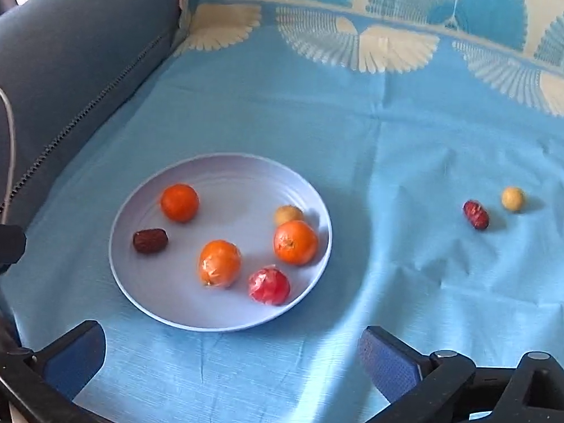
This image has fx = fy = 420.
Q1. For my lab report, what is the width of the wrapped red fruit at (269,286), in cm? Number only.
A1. 3

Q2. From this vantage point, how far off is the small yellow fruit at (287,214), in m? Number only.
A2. 0.37

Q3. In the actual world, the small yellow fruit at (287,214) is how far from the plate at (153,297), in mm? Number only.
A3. 137

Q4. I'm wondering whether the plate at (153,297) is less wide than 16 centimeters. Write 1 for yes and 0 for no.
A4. 0

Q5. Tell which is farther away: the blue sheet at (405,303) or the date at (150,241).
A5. date

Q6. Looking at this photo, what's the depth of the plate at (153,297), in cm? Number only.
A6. 35

